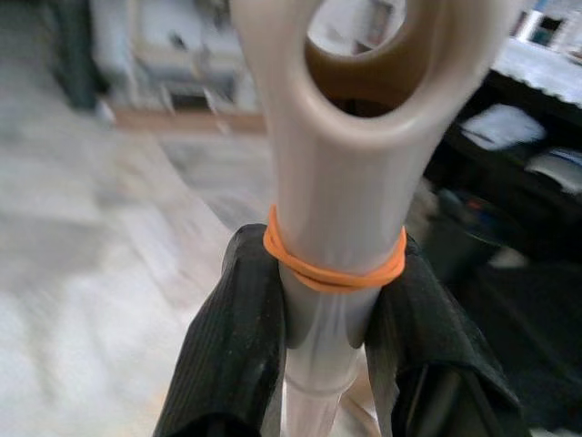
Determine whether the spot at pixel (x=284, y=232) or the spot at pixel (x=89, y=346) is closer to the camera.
The spot at pixel (x=284, y=232)
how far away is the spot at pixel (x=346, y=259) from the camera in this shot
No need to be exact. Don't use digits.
Six centimetres
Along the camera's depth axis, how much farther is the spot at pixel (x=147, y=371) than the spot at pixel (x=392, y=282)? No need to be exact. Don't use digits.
Seventy-nine centimetres
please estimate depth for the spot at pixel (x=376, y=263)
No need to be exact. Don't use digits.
Six centimetres
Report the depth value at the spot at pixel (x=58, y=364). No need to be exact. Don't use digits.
Eighty-four centimetres
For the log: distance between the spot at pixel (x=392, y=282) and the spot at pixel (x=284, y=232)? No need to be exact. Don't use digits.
Three centimetres
